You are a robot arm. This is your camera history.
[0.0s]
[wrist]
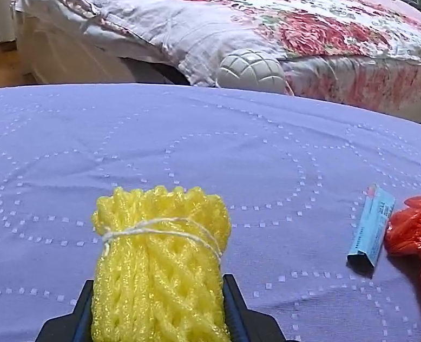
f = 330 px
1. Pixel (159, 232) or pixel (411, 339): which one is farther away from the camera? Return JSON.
{"result": "pixel (411, 339)"}
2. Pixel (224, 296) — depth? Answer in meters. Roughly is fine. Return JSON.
{"result_m": 0.10}
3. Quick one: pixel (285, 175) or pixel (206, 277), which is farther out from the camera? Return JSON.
{"result": "pixel (285, 175)"}
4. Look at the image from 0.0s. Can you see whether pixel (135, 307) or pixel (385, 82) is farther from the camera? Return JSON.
{"result": "pixel (385, 82)"}
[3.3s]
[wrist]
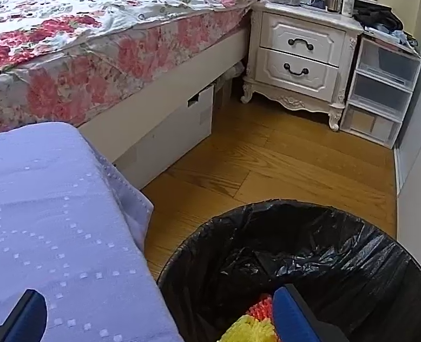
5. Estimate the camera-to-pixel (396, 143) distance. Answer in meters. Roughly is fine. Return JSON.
{"result_m": 1.56}
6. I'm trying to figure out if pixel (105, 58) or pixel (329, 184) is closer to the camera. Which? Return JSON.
{"result": "pixel (105, 58)"}
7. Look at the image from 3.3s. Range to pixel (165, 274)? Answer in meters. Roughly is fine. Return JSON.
{"result_m": 0.25}
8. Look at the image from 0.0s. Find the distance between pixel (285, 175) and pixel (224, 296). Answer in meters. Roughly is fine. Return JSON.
{"result_m": 0.15}
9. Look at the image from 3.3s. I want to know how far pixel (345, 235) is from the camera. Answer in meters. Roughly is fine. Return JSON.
{"result_m": 0.32}
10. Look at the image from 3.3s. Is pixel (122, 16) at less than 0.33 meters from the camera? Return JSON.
{"result": false}
